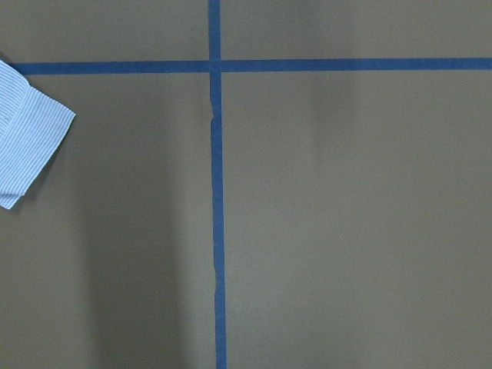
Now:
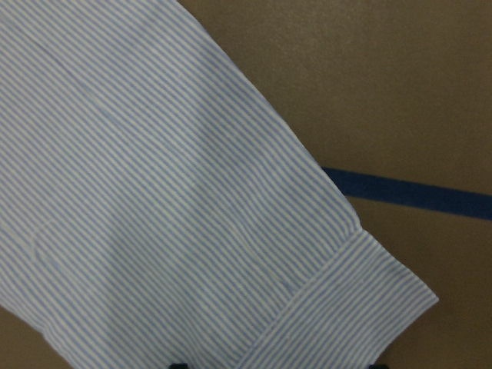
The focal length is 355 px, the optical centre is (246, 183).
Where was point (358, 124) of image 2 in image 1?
[23, 39]
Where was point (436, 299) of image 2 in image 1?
[74, 114]
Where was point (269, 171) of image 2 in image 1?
out of view
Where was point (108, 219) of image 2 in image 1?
out of view
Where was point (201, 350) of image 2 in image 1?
out of view
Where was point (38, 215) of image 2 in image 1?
out of view
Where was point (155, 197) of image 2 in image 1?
out of view
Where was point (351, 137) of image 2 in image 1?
[22, 46]
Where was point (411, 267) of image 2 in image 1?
[64, 102]
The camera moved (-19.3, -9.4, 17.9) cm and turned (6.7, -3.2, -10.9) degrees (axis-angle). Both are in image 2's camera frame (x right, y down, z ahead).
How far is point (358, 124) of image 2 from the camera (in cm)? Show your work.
Same point in image 1: (23, 39)
Lens distortion: small
With the camera's turn undone = (23, 39) rotated by (-6.7, 3.2, 10.9) degrees = (83, 54)
Disparity in x = 83 − 358 = -275 px
Pixels from centre = 83 − 246 = -163 px
Depth = (focal length × move right − pixels from centre × move ahead) ÷ disparity = (355 × (-19.3) − (-163) × 17.9) ÷ (-275) = (-6851.5 − (-2917.7)) ÷ (-275) = -3933.8 ÷ (-275) = 14.3 cm
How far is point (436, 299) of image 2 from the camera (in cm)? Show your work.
Same point in image 1: (74, 114)
Lens distortion: small
With the camera's turn undone = (74, 114) rotated by (-6.7, 3.2, 10.9) degrees = (112, 129)
Disparity in x = 112 − 436 = -324 px
Pixels from centre = 112 − 246 = -134 px
Depth = (focal length × move right − pixels from centre × move ahead) ÷ disparity = (355 × (-19.3) − (-134) × 17.9) ÷ (-324) = (-6851.5 − (-2398.6)) ÷ (-324) = -4452.9 ÷ (-324) = 13.7 cm
